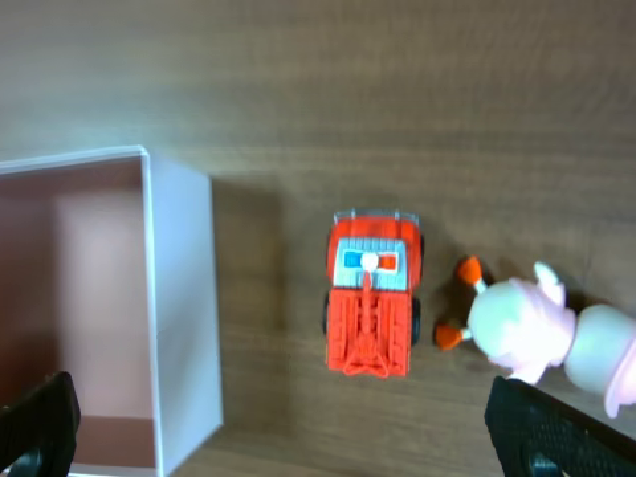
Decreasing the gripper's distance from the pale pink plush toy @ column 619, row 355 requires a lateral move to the right.
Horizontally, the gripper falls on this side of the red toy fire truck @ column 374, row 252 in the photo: left
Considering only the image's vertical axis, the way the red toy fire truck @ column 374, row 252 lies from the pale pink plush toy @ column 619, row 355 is up.
